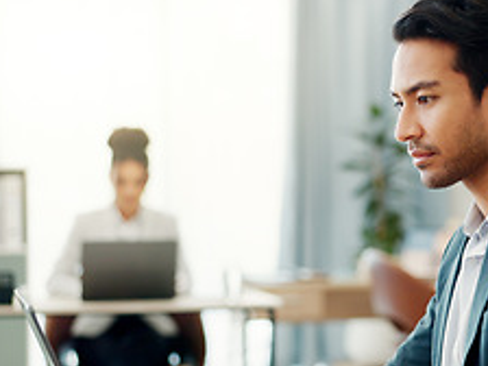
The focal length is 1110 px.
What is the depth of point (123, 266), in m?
3.96
